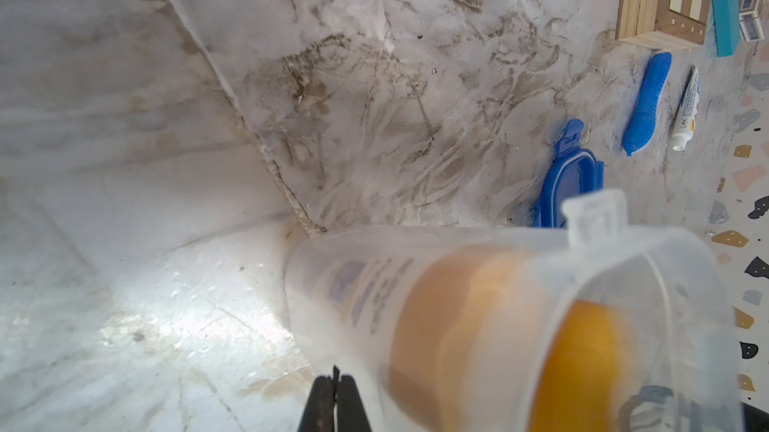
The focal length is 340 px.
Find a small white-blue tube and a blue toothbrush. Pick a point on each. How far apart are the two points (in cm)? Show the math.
Small white-blue tube: pixel (685, 111), depth: about 41.7 cm
Blue toothbrush: pixel (645, 104), depth: about 35.5 cm
Difference in the image plane: about 10.4 cm
Depth difference = 41.7 - 35.5 = 6.2 cm
Distance = sqrt(difference in the image plane^2 + depth difference^2) = sqrt(10.4^2 + 6.2^2) = 12.1 cm
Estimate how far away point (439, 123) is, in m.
0.217
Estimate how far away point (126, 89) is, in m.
0.129
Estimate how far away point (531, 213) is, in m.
0.288
